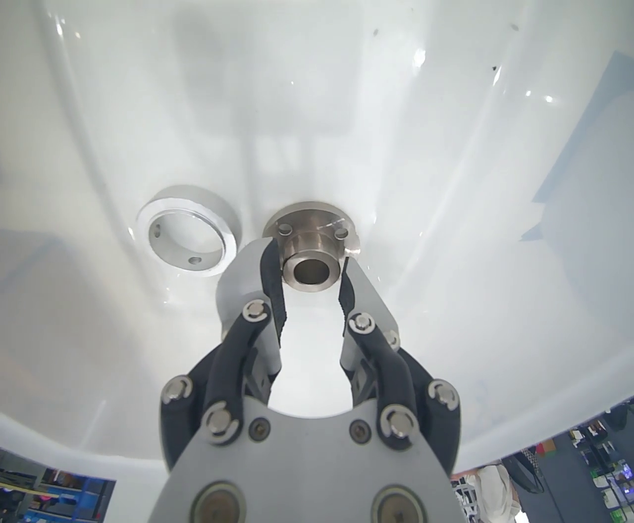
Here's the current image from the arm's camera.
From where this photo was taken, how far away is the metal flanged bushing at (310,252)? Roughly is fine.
It's 12 cm away.

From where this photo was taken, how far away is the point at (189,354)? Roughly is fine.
It's 21 cm away.

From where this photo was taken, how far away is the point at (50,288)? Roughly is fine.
It's 15 cm away.

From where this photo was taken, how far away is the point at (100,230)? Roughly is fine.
It's 13 cm away.

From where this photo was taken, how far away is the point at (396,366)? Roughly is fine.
It's 7 cm away.

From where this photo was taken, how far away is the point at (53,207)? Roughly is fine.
It's 12 cm away.

